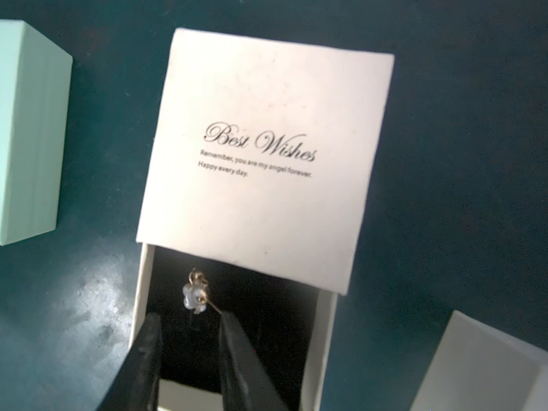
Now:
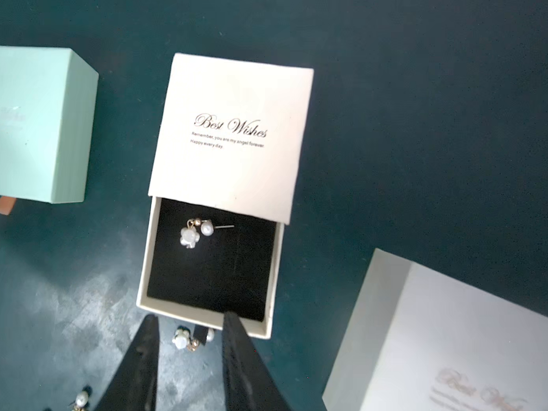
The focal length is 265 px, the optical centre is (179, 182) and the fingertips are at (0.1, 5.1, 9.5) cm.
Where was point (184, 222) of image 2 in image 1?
[188, 277]
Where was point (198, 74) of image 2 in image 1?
[210, 62]
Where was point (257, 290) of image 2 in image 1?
[289, 371]
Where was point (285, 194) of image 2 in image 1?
[343, 249]
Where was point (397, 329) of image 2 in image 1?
out of view
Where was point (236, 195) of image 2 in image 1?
[267, 248]
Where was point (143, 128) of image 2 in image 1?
[133, 134]
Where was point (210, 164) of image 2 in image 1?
[227, 199]
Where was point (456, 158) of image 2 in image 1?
out of view
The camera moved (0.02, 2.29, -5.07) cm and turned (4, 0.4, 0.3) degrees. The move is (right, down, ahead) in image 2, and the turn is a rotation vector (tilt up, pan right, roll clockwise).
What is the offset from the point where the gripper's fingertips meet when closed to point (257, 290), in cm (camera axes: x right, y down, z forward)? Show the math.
In image 1: (289, 371)
Lens distortion: small
Without the rotation = (289, 371) rotated by (-4, -0.4, -0.3) degrees = (294, 399)
Parallax in y = 399 − 290 = 109 px
Pixels from centre = 399 − 182 = 217 px
Depth = (focal length × move down − pixels from centre × move ahead) / parallax = (265 × 2.29 − 217 × (-5.07)) / 109 = (606.85 − (-1100.19)) / 109 = 1707.04 / 109 = 15.7 cm
Right of the camera ≈ 4.6 cm
Down from the camera ≈ 6.0 cm
Offset = (right, down, depth) − fingertips = (4.6, 6.0, 15.7) − (0.1, 5.1, 9.5) = (4.5, 0.9, 6.2) cm
Between the fingers? no
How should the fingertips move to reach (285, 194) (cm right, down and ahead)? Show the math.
In image 1: (343, 249)
Lens distortion: small
Without the rotation = (343, 249) rotated by (-4, -0.4, -0.3) degrees = (344, 268)
Parallax in y = 268 − 194 = 74 px
Pixels from centre = 268 − 182 = 86 px
Depth = (focal length × move down − pixels from centre × move ahead) / parallax = (265 × 2.29 − 86 × (-5.07)) / 74 = (606.85 − (-436.02)) / 74 = 1042.87 / 74 = 14.1 cm
Right of the camera = (x − centre x) × depth / focal length = (285 − 179) × 14.1 / 265 = 5.6 cm
Down from the camera = (y − centre y) × depth / focal length = (194 − 182) × 14.1 / 265 = 0.6 cm
Offset = (right, down, depth) − fingertips = (5.6, 0.6, 14.1) − (0.1, 5.1, 9.5) = (5.5, -4.5, 4.6) cm
Between the fingers? no
